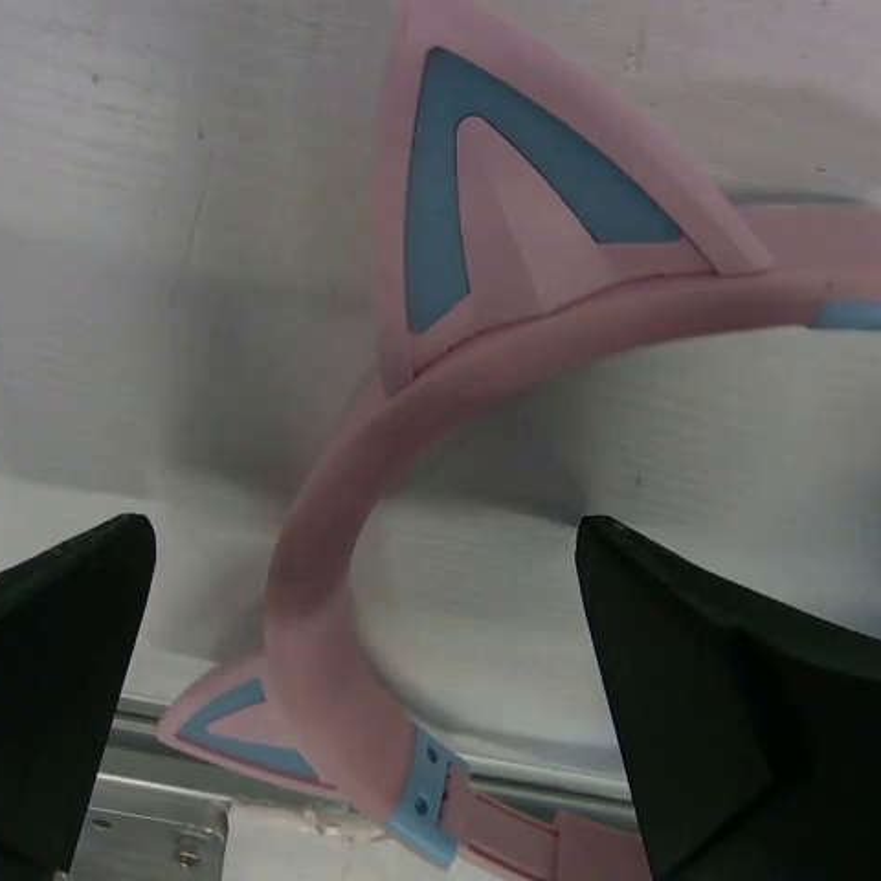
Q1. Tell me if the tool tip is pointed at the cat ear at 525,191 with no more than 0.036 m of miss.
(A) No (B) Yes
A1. A

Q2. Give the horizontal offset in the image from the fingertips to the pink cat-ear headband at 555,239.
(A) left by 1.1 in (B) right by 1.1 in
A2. B

